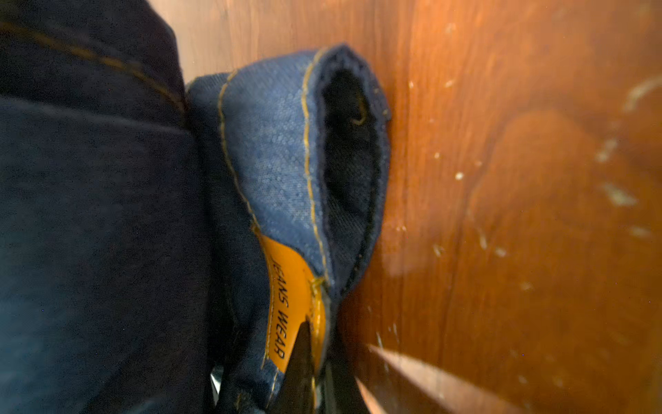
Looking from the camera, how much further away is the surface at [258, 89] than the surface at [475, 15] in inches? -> 0.8 inches.
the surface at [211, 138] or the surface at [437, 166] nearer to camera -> The surface at [437, 166].
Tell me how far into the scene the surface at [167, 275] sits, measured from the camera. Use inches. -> 2.8 inches.
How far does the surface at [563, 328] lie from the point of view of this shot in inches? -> 1.6 inches.
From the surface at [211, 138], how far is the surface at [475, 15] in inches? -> 3.1 inches.
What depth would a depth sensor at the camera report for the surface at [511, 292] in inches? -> 1.8 inches.
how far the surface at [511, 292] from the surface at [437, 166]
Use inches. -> 1.1 inches.
